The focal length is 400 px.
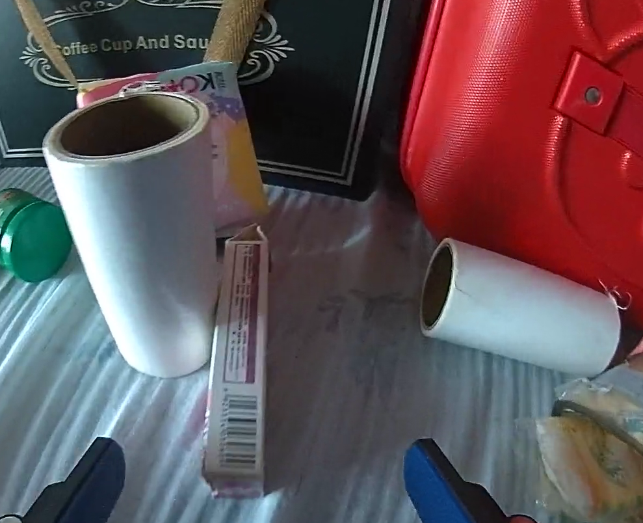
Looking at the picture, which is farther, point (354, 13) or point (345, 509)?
point (354, 13)

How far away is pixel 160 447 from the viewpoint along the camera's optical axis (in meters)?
0.124

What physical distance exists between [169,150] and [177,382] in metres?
0.097

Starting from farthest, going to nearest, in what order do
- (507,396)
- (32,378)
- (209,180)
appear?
1. (507,396)
2. (32,378)
3. (209,180)

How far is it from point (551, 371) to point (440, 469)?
0.130 meters

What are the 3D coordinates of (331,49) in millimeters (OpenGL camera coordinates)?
(8, 109, -185)

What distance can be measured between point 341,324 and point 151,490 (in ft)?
0.347

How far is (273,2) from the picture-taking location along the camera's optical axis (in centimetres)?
16.8

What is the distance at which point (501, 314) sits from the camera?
0.158 metres

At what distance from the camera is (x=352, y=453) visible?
0.137 m

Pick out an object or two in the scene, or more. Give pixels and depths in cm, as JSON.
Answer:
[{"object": "upright roll", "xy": [138, 239], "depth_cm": 9.8}, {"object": "slim pink box", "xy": [240, 362], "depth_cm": 12.7}]

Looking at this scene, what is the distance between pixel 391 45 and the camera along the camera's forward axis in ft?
0.593

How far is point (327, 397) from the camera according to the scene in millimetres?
151

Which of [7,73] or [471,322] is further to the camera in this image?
[7,73]

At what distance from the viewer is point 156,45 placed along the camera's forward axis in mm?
183

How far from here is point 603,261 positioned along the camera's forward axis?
0.166 m

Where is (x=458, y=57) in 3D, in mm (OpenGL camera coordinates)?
(61, 90, -151)

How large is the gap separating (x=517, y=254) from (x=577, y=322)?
4.4cm
